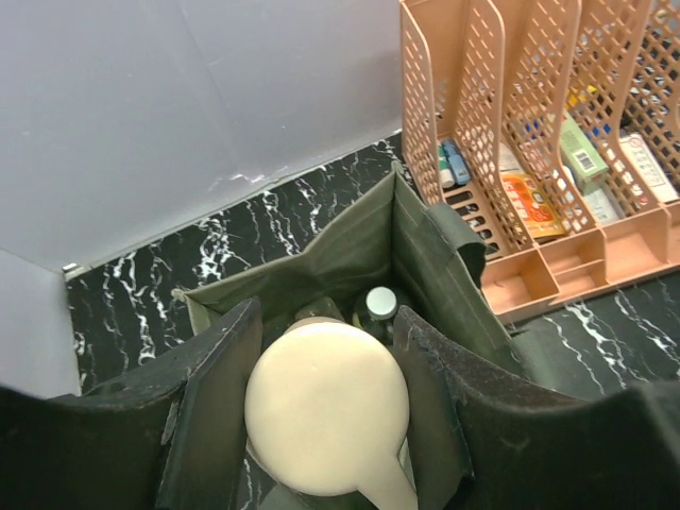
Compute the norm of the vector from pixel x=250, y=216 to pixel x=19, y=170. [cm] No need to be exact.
32

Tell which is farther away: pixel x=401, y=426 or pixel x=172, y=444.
pixel x=401, y=426

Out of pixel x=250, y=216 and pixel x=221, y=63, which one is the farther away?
pixel x=250, y=216

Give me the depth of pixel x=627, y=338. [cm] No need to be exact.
53

